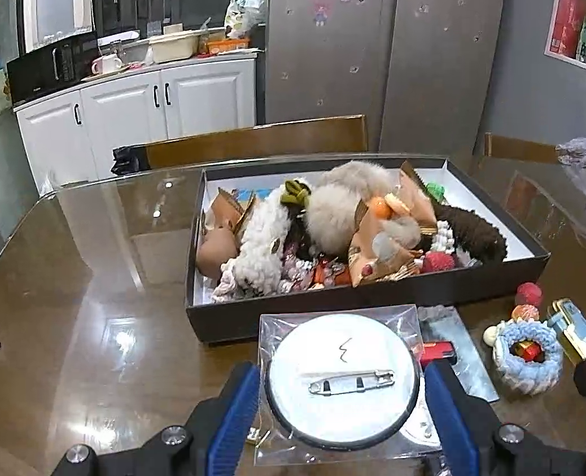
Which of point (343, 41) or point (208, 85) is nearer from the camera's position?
point (343, 41)

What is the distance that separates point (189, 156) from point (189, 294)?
1.343 ft

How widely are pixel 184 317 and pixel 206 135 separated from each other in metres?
0.41

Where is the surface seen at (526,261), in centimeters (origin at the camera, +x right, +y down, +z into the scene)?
(20.2, 1.6, 25.3)

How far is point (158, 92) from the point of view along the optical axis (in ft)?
4.85

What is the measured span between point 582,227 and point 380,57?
1.00 meters

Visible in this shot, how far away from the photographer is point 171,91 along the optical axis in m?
1.49

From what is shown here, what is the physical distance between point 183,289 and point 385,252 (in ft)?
0.59

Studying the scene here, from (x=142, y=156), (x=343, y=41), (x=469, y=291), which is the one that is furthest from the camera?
(x=343, y=41)

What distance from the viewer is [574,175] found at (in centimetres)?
54.6

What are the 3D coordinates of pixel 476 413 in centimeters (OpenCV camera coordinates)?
(4.9, 4.7, 7.6)

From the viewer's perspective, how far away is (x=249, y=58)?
145.8 centimetres

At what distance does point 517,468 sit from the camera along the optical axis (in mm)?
52

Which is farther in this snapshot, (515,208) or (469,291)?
(515,208)

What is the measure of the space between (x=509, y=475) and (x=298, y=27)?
1268mm

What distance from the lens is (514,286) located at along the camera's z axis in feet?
0.89

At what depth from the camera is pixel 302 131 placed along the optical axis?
1.989 ft

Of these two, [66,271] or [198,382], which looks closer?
[198,382]

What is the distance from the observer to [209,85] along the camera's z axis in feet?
4.94

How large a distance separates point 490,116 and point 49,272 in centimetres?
158.3

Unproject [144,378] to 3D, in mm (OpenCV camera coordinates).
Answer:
(-113, 99, 225)

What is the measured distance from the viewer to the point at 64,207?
44.2 centimetres

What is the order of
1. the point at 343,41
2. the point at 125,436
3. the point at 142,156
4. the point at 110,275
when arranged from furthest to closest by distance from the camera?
the point at 343,41 → the point at 142,156 → the point at 110,275 → the point at 125,436
